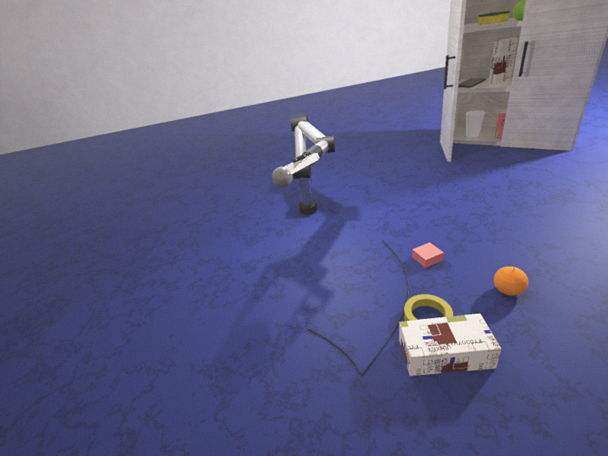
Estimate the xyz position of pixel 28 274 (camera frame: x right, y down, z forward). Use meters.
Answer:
(-1.035, 0.176, 1.205)

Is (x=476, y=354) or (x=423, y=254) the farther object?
(x=423, y=254)

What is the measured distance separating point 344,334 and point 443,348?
0.223 m

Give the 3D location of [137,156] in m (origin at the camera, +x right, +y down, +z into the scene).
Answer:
(-1.215, -0.518, 2.337)

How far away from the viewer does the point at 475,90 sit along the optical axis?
1.459m

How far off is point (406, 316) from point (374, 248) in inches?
11.93

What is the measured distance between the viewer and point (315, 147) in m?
1.033

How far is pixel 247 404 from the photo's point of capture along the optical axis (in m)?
0.653

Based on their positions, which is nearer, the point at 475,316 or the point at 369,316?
the point at 475,316

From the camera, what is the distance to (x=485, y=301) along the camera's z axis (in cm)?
77.6

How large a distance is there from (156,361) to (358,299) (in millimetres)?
523

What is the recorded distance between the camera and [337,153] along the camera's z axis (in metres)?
1.760

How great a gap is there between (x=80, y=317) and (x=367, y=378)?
2.800 ft

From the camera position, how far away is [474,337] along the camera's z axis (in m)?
0.631

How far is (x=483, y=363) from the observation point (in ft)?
2.057

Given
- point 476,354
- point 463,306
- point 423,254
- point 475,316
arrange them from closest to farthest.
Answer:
1. point 476,354
2. point 475,316
3. point 463,306
4. point 423,254

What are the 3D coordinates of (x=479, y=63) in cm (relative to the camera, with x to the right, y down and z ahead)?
(86.5, -80.9, 157.8)

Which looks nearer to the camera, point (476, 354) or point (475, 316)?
point (476, 354)

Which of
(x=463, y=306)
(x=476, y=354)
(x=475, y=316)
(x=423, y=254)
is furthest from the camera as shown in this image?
(x=423, y=254)

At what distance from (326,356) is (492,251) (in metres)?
0.574

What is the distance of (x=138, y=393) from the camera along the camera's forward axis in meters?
0.713

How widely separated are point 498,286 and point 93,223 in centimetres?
162.7

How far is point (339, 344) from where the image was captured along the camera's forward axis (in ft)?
2.421
